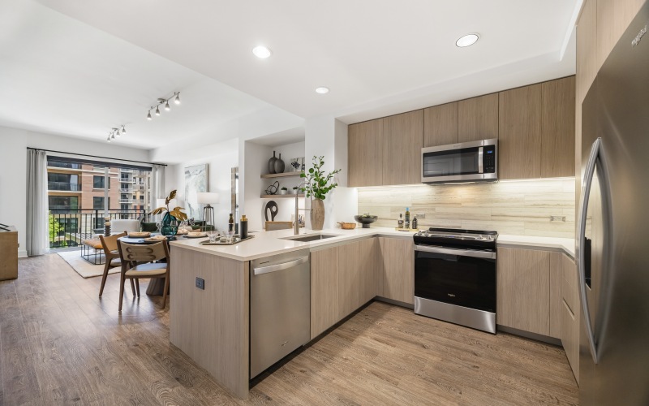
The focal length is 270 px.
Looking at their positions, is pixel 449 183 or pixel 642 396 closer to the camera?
pixel 642 396

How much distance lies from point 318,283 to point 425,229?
176 cm

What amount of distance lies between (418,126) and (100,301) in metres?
4.37

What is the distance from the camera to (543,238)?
2.60 m

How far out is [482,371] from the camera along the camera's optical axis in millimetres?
1894

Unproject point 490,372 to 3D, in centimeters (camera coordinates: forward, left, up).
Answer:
(188, -118, -120)

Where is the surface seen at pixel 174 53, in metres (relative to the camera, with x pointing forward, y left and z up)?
(2.18, 1.23, 1.22)

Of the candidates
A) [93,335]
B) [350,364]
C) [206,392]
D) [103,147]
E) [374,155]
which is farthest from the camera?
[103,147]

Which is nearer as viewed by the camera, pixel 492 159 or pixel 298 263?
pixel 298 263

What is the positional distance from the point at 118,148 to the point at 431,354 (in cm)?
872

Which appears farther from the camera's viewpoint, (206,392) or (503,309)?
(503,309)

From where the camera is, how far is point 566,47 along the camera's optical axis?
200 cm

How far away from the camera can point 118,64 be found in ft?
9.98

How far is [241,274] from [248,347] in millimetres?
474

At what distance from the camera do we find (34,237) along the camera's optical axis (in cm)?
584

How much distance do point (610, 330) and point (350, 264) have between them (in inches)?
78.1

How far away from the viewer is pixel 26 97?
404cm

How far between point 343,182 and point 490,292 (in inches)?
83.4

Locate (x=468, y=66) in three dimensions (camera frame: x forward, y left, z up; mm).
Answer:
(2455, -1332, 1264)

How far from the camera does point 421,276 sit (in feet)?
9.24

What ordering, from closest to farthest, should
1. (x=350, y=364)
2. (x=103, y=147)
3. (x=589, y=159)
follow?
(x=589, y=159)
(x=350, y=364)
(x=103, y=147)

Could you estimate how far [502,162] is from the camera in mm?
2682

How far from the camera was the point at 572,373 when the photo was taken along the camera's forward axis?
1.85 meters
